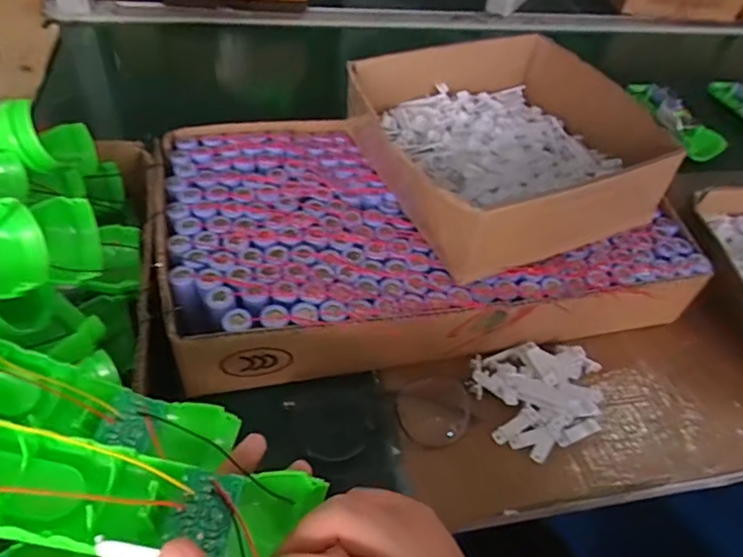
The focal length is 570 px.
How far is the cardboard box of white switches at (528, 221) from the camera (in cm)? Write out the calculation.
Edge pixels: (361, 149), (684, 149)
Real size: about 27.2 cm
Size in pixels = 684 - 361 = 323 px
Distance = focal length * real size / size in pixels = 570 * 27.2 / 323 = 48.0 cm
